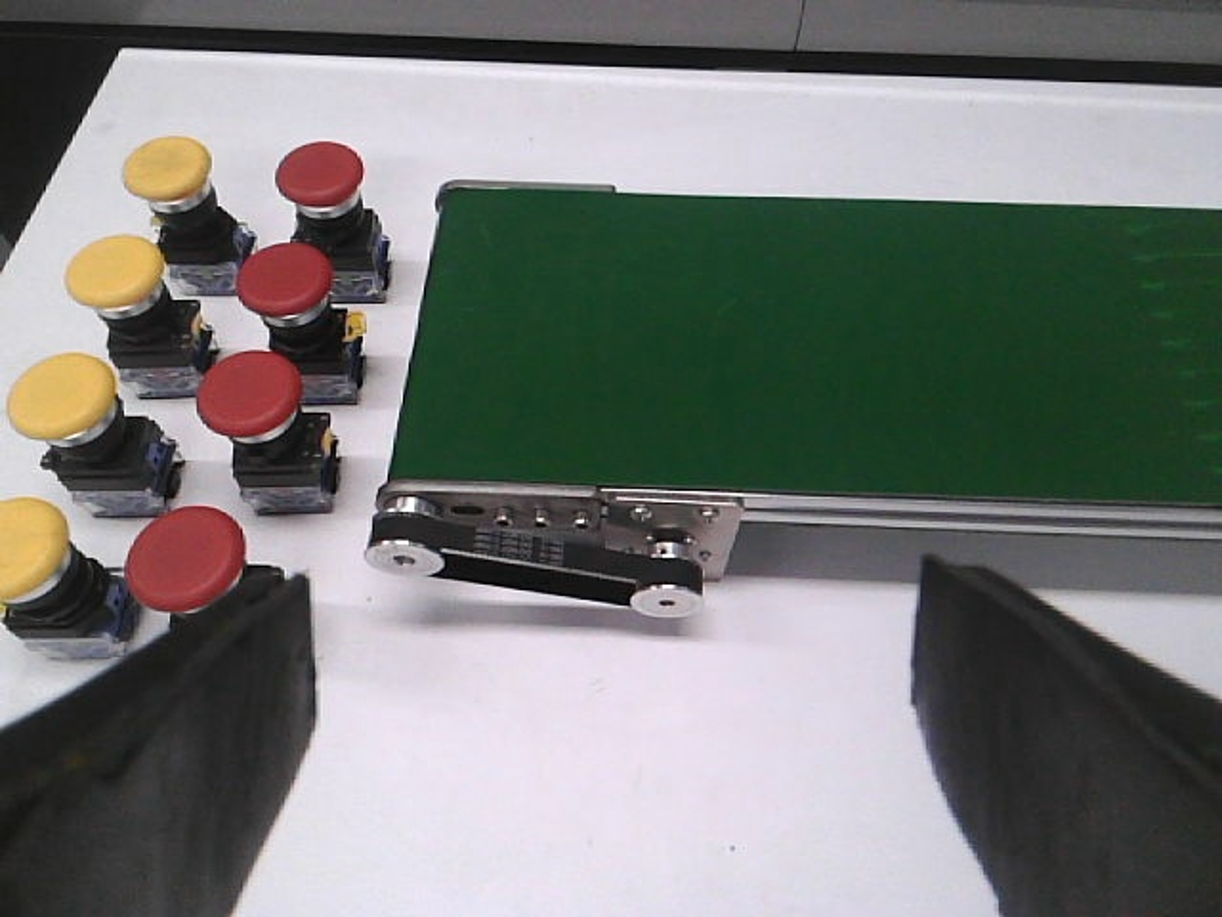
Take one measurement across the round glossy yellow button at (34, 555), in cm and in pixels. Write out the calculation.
Physical size ≈ 3.1 cm
Edges: (34, 499), (34, 587)
Size in the image = 587 − 499 = 88 px
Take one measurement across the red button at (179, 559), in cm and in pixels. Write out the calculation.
Physical size ≈ 3.8 cm
Edges: (128, 559), (245, 559)
Size in the image = 245 − 128 = 117 px
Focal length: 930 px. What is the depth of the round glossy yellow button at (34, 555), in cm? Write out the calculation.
Distance from the camera = focal length × physical size / size in the image = 930 × 3.1 / 88 = 32.8 cm
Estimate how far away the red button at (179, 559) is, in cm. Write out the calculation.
Distance from the camera = focal length × physical size / size in the image = 930 × 3.8 / 117 = 30.2 cm
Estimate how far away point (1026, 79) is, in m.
0.566
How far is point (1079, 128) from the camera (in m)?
0.540
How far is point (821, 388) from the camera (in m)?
0.358
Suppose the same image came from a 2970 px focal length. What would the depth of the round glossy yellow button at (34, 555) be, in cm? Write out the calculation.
Distance from the camera = focal length × physical size / size in the image = 2970 × 3.1 / 88 = 104.6 cm
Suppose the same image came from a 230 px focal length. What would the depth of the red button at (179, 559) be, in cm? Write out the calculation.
Distance from the camera = focal length × physical size / size in the image = 230 × 3.8 / 117 = 7.5 cm
